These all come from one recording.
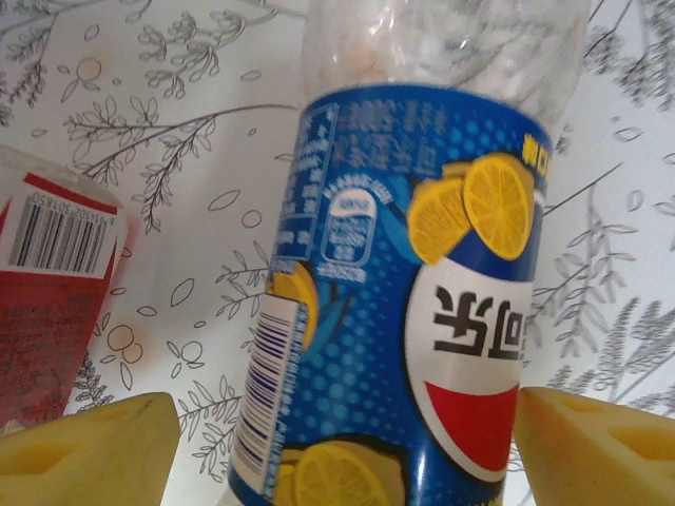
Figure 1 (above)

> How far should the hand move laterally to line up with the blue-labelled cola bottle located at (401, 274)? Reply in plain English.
Something like 0.9 centimeters right.
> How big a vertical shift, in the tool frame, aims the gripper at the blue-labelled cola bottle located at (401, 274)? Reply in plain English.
Around 4.0 centimeters up, I think.
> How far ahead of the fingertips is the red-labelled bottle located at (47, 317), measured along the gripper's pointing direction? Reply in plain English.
Close to 1.6 centimeters.
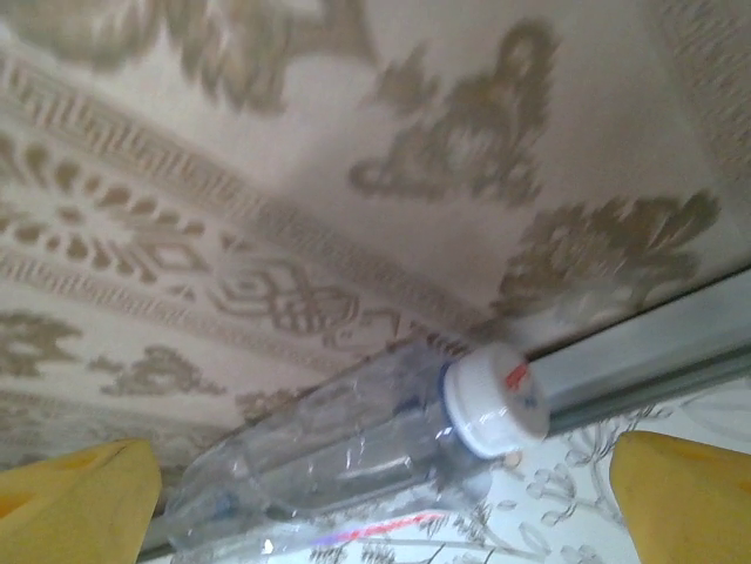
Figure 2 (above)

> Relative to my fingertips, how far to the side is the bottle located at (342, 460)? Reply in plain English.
Best guess: 1.4 centimeters left.
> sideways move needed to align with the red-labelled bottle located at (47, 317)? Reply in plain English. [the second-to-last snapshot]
Looks like 7.4 centimeters left.
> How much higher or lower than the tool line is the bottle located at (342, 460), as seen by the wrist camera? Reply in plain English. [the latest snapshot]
Just 5.8 centimeters down.
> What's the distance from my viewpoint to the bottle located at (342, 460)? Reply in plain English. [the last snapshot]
16.7 centimeters from the camera.
